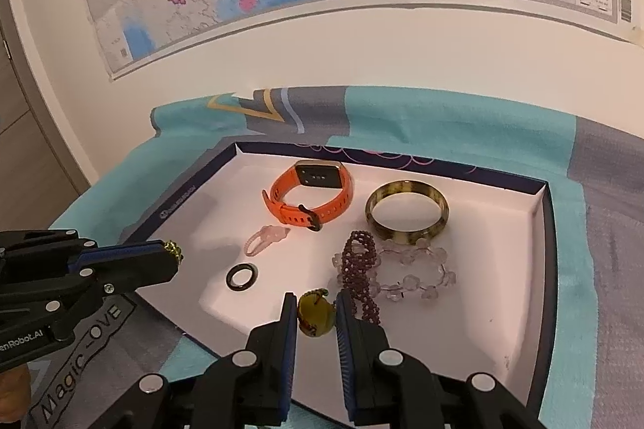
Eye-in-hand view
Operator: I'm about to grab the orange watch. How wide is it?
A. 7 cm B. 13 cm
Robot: A
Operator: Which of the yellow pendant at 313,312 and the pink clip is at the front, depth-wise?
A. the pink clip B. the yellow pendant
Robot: B
